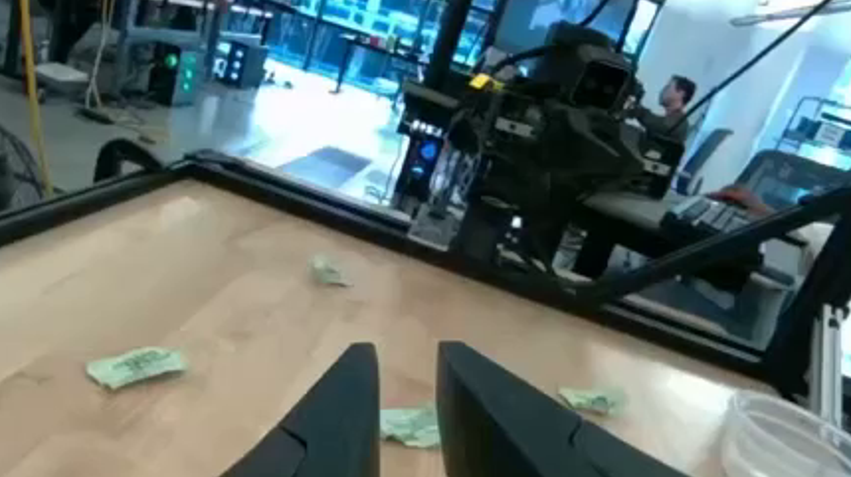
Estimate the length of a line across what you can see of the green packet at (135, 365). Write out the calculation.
Physical size ≈ 5.8 cm
Endpoints: (94, 377), (180, 354)
Size in the image = sqrt((180 - 94)^2 + (377 - 354)^2) = 89 px
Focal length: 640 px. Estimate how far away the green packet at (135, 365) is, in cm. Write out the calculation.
Depth = focal length * physical size / size in the image = 640 * 5.8 / 89 = 41.7 cm
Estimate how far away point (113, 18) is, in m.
4.201
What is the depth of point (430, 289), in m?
0.681
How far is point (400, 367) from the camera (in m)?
0.503
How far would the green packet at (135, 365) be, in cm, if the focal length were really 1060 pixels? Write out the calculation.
Depth = focal length * physical size / size in the image = 1060 * 5.8 / 89 = 69.1 cm
